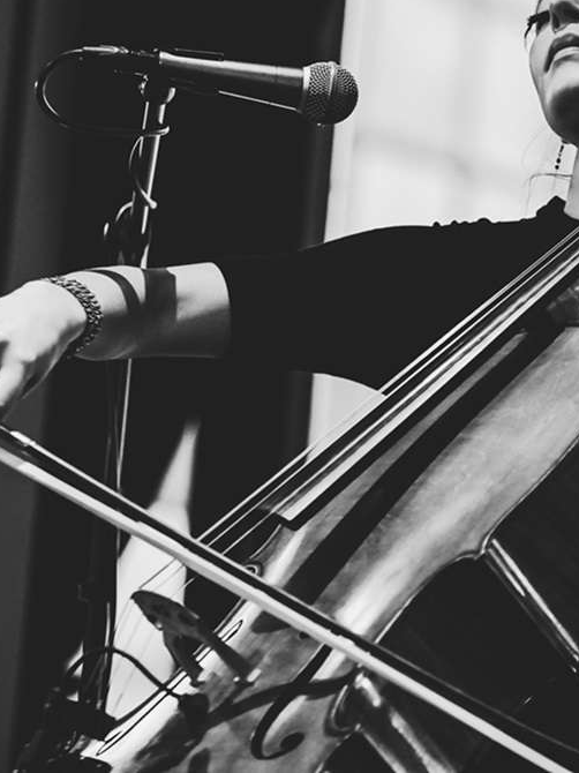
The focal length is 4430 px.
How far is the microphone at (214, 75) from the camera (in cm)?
363.1
